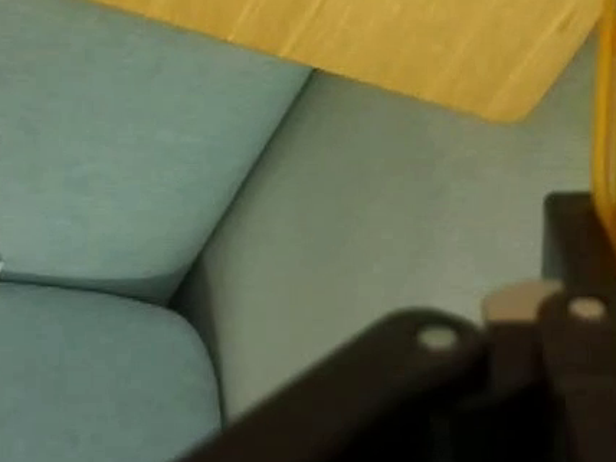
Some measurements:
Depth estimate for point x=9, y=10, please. About 75.3 centimeters
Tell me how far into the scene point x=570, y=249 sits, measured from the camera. About 14.4 centimeters
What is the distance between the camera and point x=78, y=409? About 86.5 centimeters
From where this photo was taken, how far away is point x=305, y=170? About 88.1 centimeters
